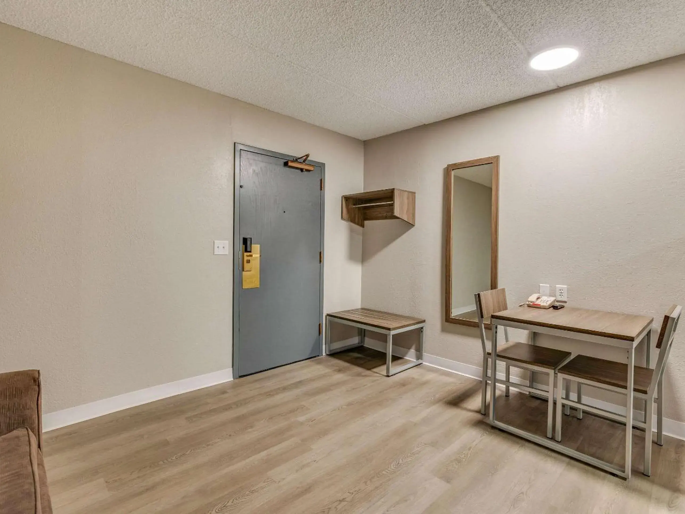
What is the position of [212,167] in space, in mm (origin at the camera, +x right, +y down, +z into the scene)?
(-1068, -733, 2992)

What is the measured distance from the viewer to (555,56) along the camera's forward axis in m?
2.22

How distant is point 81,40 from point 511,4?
2.52 m

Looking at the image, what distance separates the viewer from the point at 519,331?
2.87 m

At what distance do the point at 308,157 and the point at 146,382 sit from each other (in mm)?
2407

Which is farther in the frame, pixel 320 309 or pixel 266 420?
pixel 320 309

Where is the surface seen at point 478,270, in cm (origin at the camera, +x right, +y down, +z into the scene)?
(122, 12, 315)

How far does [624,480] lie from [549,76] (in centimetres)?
251

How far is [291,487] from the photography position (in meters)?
1.77

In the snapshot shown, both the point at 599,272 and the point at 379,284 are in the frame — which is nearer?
the point at 599,272

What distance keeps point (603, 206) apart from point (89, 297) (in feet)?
11.7

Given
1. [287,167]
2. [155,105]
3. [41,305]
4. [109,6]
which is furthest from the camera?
[287,167]

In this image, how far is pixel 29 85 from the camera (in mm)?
2236

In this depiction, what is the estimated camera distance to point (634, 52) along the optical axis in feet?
6.98

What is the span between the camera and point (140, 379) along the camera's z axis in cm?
267

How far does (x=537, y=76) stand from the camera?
247cm

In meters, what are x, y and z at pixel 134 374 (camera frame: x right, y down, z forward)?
(-1.49, 0.85, 2.64)

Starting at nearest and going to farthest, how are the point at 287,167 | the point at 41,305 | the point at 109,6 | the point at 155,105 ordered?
the point at 109,6 → the point at 41,305 → the point at 155,105 → the point at 287,167

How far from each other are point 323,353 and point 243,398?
1213 mm

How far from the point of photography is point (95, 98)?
8.04ft

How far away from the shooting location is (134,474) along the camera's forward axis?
6.18 feet

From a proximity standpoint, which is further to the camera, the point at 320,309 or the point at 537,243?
the point at 320,309

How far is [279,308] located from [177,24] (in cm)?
230
